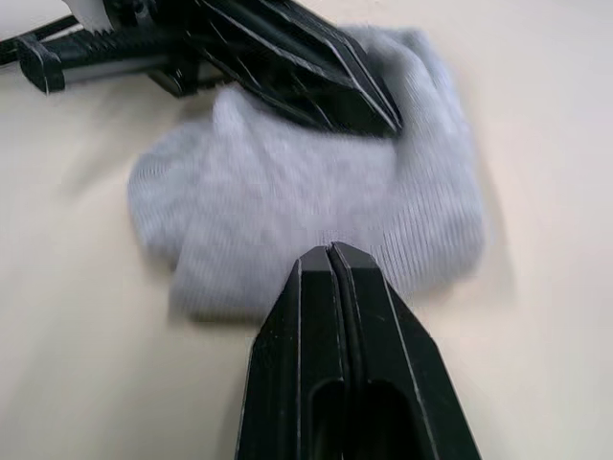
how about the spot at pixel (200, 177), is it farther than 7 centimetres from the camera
yes
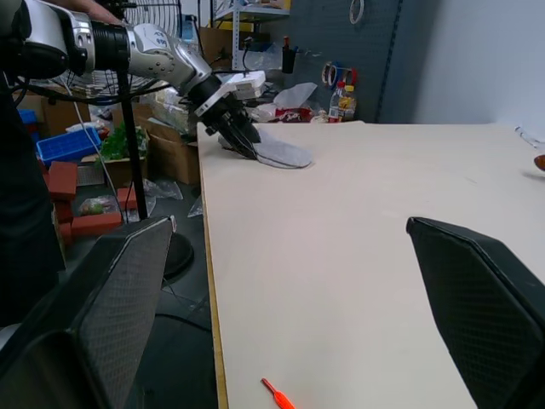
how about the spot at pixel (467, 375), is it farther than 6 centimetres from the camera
yes
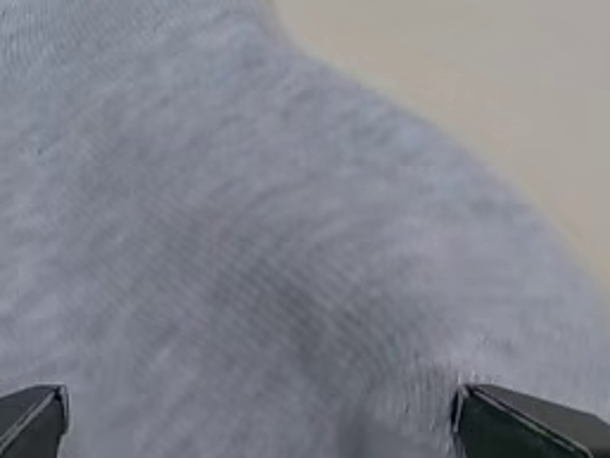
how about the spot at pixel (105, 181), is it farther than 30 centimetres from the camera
no
